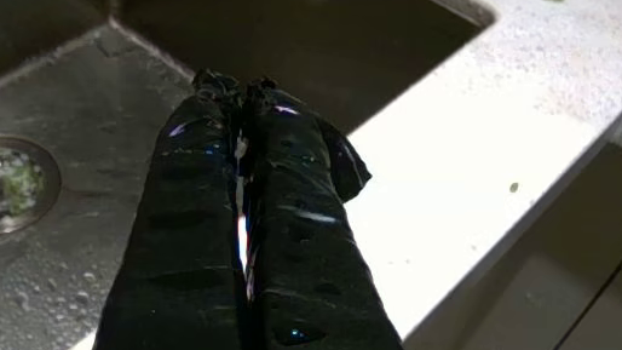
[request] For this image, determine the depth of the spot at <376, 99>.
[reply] 679 mm.
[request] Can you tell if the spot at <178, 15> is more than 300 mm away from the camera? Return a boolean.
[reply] True
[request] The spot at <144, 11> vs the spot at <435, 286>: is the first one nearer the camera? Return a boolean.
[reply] False
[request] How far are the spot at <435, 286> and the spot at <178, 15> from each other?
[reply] 476 mm.
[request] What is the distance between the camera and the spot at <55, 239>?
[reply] 642 mm.
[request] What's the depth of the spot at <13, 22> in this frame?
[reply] 730 mm.
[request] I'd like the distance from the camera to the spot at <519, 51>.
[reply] 553 mm.
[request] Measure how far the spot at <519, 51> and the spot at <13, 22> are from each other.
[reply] 462 mm.
